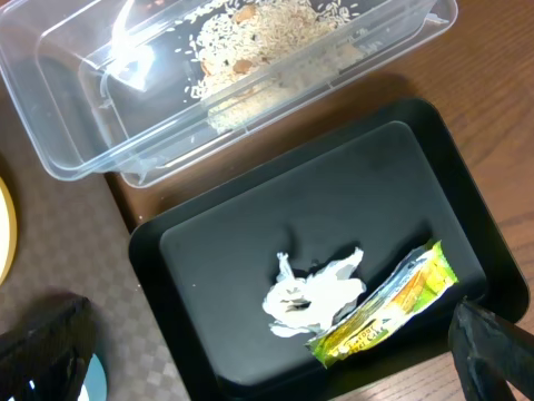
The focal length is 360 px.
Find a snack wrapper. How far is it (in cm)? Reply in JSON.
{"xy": [388, 306], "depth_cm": 28.7}
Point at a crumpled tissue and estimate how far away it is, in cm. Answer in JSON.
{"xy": [312, 295], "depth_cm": 29.9}
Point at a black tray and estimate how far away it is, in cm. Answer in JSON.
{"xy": [248, 223], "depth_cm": 32.2}
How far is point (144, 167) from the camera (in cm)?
32.2
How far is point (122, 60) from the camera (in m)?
0.335
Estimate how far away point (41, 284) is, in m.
0.347
